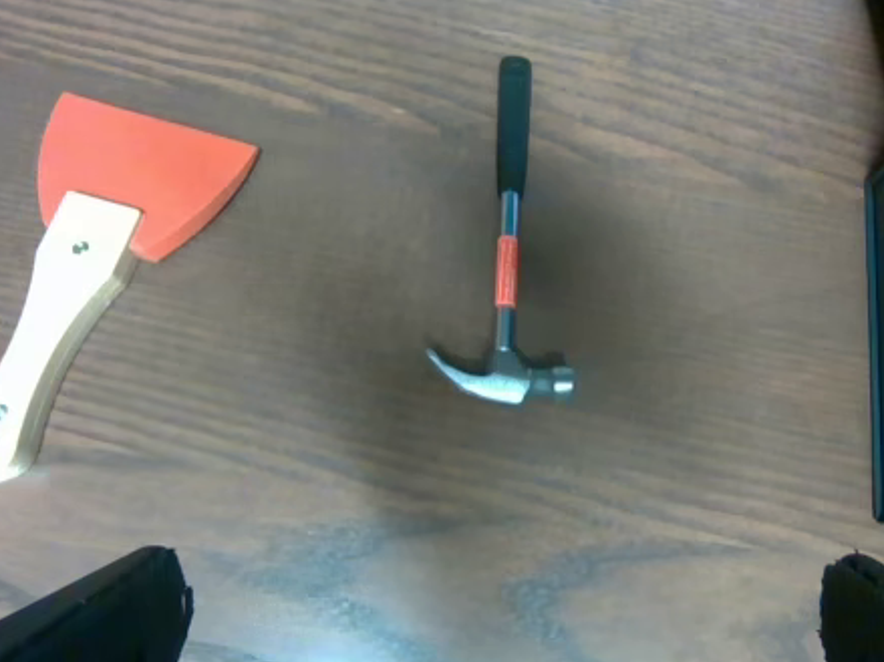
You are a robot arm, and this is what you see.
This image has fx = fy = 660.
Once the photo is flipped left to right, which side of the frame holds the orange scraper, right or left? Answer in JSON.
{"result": "right"}

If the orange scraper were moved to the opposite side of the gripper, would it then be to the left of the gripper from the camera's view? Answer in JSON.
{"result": "no"}

